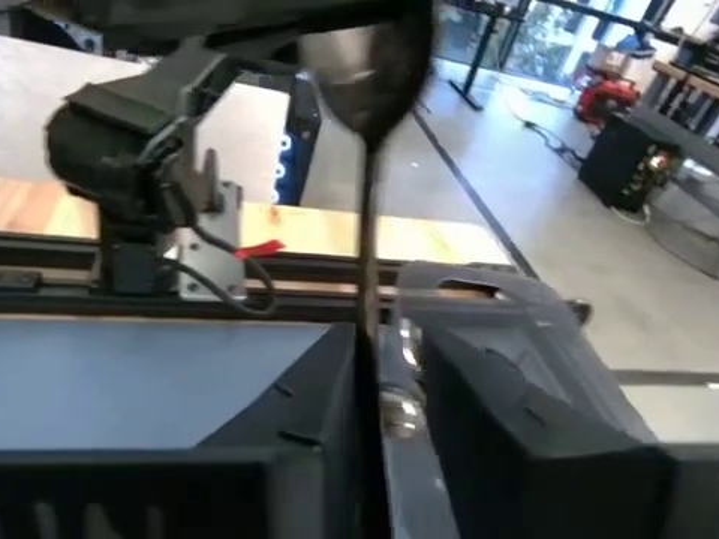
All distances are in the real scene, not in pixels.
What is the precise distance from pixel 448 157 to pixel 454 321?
2.89m

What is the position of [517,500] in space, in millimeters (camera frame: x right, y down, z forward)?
(20, 30, 62)

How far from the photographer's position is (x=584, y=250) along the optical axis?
8.390ft

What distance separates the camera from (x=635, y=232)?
2.91 m

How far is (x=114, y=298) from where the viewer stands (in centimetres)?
35.8

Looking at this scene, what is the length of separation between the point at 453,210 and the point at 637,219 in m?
1.38

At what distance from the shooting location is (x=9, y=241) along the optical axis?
0.37 meters

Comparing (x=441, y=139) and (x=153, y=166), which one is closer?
(x=153, y=166)

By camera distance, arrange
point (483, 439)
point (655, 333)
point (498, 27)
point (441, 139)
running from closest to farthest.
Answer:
point (483, 439) < point (655, 333) < point (441, 139) < point (498, 27)

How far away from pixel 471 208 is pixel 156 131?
247.0 centimetres

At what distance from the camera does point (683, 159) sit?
3.02m

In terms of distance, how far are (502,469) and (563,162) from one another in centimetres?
395.4

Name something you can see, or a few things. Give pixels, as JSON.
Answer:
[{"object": "spoon", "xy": [363, 68]}]

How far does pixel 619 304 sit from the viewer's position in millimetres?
2213

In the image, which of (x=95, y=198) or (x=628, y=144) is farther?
(x=628, y=144)

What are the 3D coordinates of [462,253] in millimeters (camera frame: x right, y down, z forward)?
(119, -18, 568)

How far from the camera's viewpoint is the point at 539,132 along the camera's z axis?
4.10 meters

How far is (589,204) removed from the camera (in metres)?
3.10
